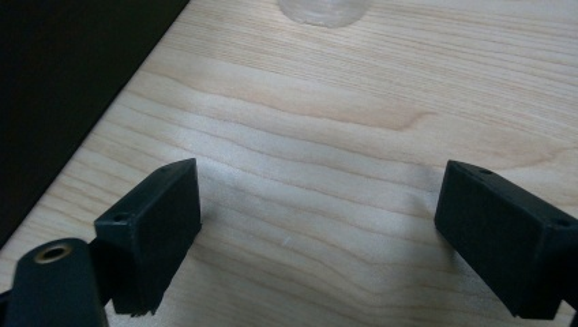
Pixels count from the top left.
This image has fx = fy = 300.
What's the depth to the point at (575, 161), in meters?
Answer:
0.109 m
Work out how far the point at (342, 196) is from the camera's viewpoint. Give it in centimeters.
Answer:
10.4 cm
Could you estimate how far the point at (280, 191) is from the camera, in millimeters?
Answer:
105 mm
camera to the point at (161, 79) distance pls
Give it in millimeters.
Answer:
130 mm
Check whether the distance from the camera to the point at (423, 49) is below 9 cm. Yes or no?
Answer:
no
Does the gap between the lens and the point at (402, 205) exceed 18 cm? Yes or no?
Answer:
no
